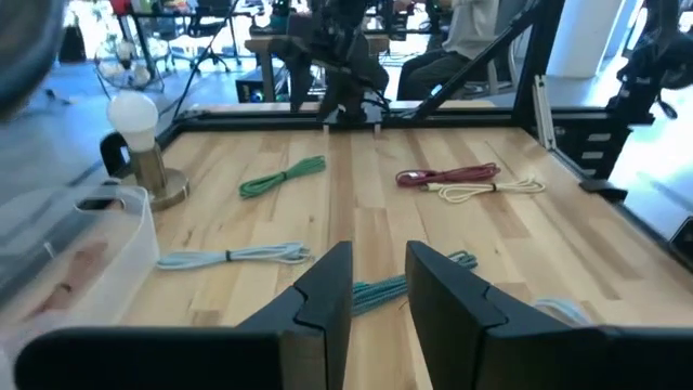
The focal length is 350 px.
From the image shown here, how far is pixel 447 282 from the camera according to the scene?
0.076 m

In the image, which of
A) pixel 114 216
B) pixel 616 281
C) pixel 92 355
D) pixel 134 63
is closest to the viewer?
pixel 92 355

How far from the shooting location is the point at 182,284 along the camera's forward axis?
0.375 metres

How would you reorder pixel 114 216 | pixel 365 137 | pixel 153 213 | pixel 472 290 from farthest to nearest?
1. pixel 365 137
2. pixel 153 213
3. pixel 114 216
4. pixel 472 290

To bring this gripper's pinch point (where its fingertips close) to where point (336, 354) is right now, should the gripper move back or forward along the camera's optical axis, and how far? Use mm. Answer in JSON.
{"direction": "back", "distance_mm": 38}

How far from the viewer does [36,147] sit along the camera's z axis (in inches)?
108.74

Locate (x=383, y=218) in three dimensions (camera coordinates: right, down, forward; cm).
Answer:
(4.7, 2.7, 47.3)

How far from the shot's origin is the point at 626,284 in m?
0.366

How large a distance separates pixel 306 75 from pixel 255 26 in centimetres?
170.3

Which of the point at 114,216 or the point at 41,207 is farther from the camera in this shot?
the point at 114,216

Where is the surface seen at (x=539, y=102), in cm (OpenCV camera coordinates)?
(37.4, -18.8, 68.2)

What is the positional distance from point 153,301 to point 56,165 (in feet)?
9.501

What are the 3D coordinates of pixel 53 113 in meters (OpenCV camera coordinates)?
(-2.923, -0.843, 3.431)

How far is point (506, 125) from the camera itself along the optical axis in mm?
743

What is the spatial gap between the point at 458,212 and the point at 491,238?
0.204ft

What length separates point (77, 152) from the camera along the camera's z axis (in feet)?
8.829

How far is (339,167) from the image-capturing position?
597 mm

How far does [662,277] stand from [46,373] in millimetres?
506

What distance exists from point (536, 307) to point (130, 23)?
184.80 inches

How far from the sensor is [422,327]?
8.9 centimetres

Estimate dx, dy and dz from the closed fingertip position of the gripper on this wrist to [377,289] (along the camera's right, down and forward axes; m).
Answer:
(0.018, 0.072, 0.242)

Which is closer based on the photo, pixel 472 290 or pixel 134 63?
pixel 472 290

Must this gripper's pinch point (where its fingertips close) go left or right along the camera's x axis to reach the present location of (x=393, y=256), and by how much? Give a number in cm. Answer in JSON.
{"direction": "right", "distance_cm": 4.2}

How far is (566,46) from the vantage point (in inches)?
149.94

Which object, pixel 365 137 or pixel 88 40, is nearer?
pixel 365 137

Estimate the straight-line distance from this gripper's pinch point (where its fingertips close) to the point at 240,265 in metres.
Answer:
0.323

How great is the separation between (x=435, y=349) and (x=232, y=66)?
5.168m
